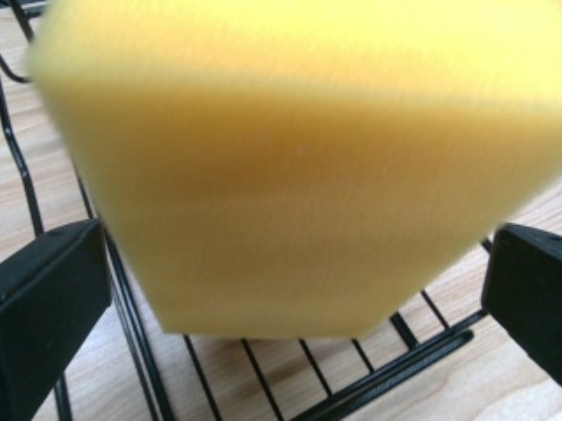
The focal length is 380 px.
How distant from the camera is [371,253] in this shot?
8.0 cm

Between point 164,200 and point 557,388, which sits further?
point 557,388

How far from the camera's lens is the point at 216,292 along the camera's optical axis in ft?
0.321

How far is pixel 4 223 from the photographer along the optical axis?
176 mm

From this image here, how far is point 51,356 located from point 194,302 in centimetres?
4.2

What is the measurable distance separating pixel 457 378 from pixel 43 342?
0.540 ft

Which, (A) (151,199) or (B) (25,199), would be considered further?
(B) (25,199)

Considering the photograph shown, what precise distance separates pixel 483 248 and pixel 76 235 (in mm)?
194

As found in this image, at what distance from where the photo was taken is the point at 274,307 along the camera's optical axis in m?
0.108

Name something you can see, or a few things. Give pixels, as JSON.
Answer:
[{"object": "yellow sponge", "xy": [324, 165]}]

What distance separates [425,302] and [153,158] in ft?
0.538

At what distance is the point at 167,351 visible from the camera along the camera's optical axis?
0.158 metres

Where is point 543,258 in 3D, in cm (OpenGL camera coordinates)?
(5.0, -0.9, -7.6)

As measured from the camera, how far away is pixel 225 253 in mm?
79

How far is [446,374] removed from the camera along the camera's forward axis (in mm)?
168

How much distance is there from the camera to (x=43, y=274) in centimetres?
6.4

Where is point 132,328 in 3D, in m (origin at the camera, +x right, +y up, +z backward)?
(-0.064, -0.051, -0.160)

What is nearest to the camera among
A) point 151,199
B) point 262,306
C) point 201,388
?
point 151,199
